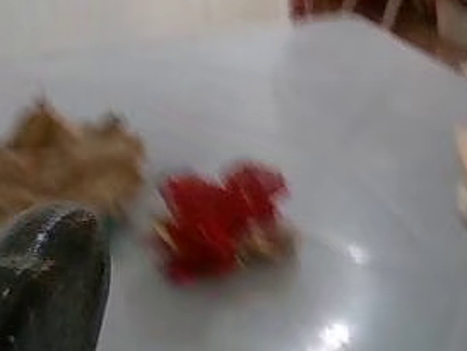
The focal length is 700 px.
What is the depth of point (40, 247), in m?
0.085
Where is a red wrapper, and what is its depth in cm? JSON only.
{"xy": [219, 218], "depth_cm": 33.1}
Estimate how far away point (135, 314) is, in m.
0.316
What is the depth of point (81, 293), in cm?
8.9
